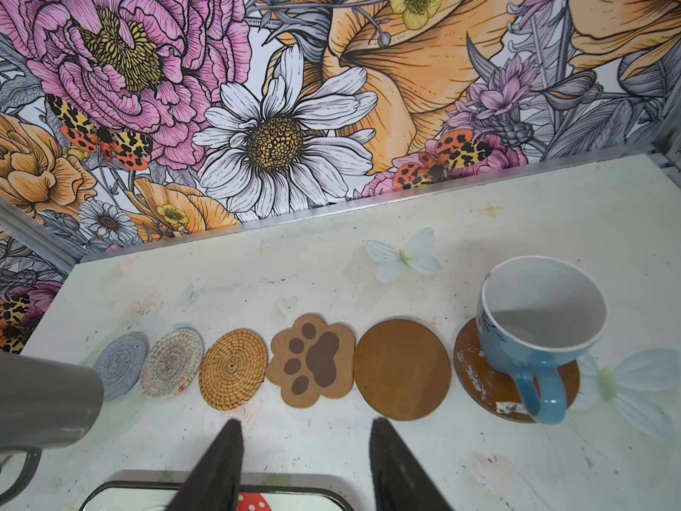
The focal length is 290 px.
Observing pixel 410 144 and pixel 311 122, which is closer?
pixel 311 122

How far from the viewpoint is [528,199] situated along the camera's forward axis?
45.9 centimetres

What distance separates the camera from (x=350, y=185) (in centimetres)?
54.4

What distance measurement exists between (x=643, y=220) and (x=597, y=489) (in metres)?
0.304

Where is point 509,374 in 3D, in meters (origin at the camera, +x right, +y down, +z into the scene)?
(0.162, 0.109, 0.297)

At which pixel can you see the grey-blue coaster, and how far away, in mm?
[122, 365], 427 mm

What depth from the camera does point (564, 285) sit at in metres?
0.269

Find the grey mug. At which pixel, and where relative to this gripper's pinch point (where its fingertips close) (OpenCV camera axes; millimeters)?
(2, 399), offset (-256, 51, 99)

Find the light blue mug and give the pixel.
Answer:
[542, 318]

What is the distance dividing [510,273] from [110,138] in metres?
0.610

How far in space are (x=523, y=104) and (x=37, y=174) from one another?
85.3 cm

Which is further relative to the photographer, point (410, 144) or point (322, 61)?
point (410, 144)

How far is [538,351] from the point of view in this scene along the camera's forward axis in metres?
0.231

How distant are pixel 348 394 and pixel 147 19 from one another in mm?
503

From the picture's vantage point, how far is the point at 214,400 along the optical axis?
14.32 inches

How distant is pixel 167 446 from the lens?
34.4cm

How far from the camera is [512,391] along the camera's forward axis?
0.306m

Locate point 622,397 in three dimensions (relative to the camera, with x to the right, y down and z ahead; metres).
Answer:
(0.262, 0.126, 0.300)

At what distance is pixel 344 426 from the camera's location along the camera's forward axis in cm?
32.3

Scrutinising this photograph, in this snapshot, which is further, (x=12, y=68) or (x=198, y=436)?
(x=12, y=68)
